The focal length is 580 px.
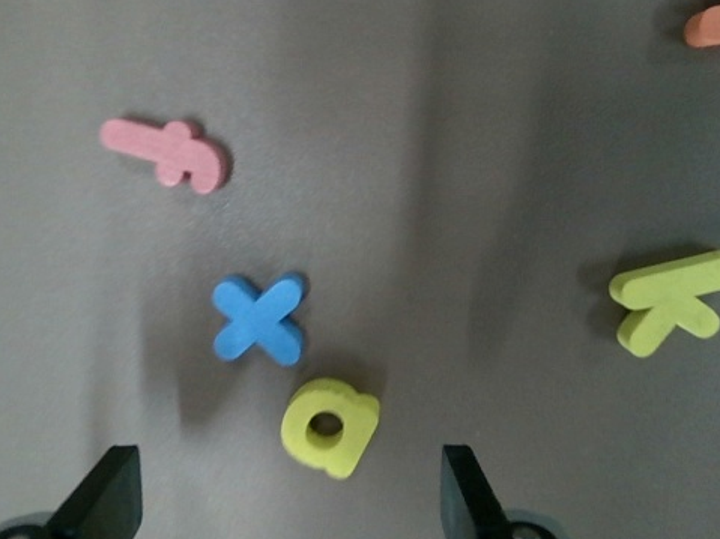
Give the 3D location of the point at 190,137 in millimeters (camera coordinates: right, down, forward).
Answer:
(-44, -34, 147)

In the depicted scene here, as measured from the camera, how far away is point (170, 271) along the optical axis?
0.16 m

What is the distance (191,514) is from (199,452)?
0.067 ft

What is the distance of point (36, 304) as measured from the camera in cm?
16.2

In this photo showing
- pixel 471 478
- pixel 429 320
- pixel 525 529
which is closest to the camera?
pixel 525 529

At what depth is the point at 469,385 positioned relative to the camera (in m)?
0.17

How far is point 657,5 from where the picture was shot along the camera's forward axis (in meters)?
0.15

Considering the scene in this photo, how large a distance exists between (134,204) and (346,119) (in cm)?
6.2

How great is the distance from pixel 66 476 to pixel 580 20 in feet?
0.63

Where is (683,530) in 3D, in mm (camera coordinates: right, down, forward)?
(93, 75, 175)

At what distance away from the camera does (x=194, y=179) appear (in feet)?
0.49

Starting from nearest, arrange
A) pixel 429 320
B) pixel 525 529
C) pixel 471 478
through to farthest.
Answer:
pixel 525 529 < pixel 471 478 < pixel 429 320

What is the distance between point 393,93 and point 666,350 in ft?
0.34

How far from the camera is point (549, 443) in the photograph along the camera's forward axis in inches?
6.69

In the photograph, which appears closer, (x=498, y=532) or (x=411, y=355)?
(x=498, y=532)

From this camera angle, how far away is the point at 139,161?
153 mm

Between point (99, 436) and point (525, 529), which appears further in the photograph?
point (99, 436)

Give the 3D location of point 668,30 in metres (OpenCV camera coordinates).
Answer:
(0.077, -0.060, 0.147)

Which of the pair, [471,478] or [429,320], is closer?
[471,478]

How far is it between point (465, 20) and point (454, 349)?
8.7 cm

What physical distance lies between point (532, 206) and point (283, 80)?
0.07 m

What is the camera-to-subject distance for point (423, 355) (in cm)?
16.5

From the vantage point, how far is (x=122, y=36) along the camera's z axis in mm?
147
